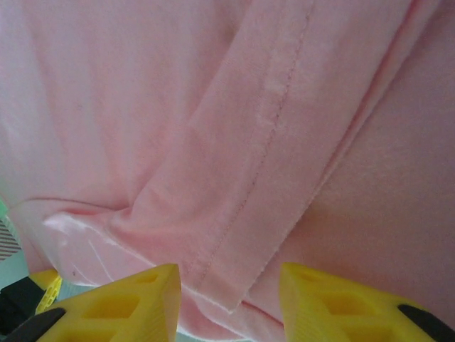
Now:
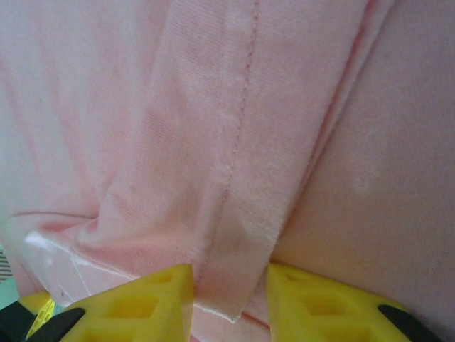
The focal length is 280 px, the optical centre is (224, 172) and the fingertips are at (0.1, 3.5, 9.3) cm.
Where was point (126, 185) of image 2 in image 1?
[161, 185]
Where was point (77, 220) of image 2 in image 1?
[100, 209]
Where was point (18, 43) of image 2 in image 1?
[67, 60]
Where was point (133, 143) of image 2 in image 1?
[172, 153]
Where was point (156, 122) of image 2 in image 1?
[195, 140]
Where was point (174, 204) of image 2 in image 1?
[199, 205]
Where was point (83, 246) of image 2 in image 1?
[114, 230]
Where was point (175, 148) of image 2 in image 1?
[207, 162]
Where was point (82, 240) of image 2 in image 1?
[114, 224]
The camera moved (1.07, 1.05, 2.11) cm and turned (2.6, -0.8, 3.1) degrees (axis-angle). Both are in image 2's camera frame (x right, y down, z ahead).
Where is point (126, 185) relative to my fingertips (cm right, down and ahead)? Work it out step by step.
Same point in image 1: (161, 185)
Lens distortion: small
Corrected for the turn = (161, 185) rotated by (-2.6, 0.8, -3.1) degrees = (166, 201)
Parallax in x = 166 − 126 = 40 px
Pixels from centre = 166 − 224 = -58 px
Depth = (focal length × move right − pixels from centre × move ahead) / parallax = (280 × 1.07 − (-58) × 2.11) / 40 = (299.6 − (-122.38)) / 40 = 421.98 / 40 = 10.5 cm
Right of the camera = (x − centre x) × depth / focal length = (126 − 224) × 10.5 / 280 = -3.7 cm
Down from the camera = (y − centre y) × depth / focal length = (185 − 172) × 10.5 / 280 = 0.5 cm
From the fingertips = (right, down, depth) − fingertips = (-3.7, 0.5, 10.5) − (0.1, 3.5, 9.3) = (-3.8, -3.0, 1.2) cm
Between the fingers? no
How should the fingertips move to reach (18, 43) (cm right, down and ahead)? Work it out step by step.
Same point in image 1: (67, 60)
Lens distortion: small
Corrected for the turn = (67, 60) rotated by (-2.6, 0.8, -3.1) degrees = (69, 84)
Parallax in x = 69 − 18 = 51 px
Pixels from centre = 69 − 224 = -155 px
Depth = (focal length × move right − pixels from centre × move ahead) / parallax = (280 × 1.07 − (-155) × 2.11) / 51 = (299.6 − (-327.05)) / 51 = 626.65 / 51 = 12.3 cm
Right of the camera ≈ -9.2 cm
Down from the camera ≈ -5.7 cm
From the fingertips = (right, down, depth) − fingertips = (-9.2, -5.7, 12.3) − (0.1, 3.5, 9.3) = (-9.3, -9.2, 3.0) cm
Between the fingers? no
